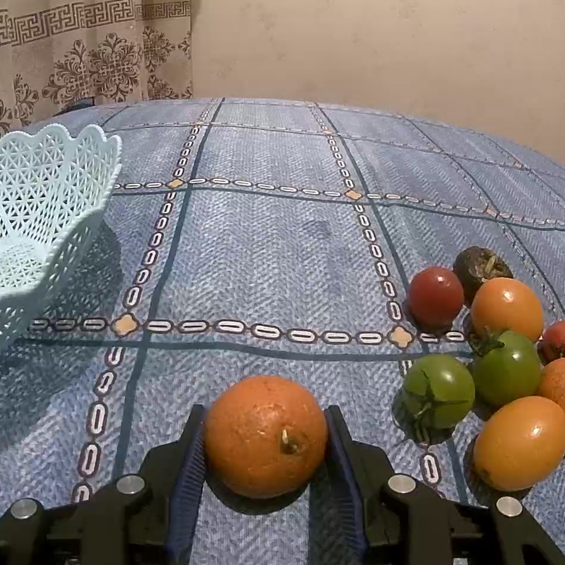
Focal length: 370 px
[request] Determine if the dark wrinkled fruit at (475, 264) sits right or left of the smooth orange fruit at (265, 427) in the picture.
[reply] right
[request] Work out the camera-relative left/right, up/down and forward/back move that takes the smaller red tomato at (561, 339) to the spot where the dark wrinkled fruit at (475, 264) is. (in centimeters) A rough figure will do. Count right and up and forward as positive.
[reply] -4, +4, +3
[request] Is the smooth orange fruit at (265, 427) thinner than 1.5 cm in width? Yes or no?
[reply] No
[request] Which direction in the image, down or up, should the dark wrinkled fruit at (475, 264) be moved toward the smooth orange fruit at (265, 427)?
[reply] down
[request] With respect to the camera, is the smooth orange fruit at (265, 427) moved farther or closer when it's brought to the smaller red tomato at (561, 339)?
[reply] farther
